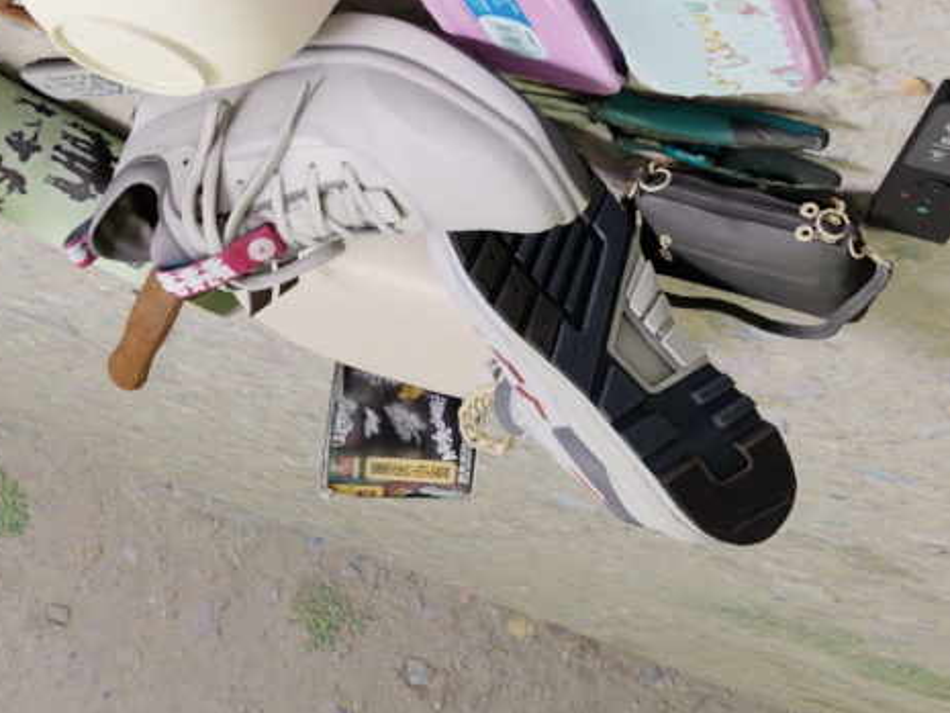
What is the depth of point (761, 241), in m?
0.824
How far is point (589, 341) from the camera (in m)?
0.848
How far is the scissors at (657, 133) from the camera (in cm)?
80.4
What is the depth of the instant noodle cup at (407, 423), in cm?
136.5
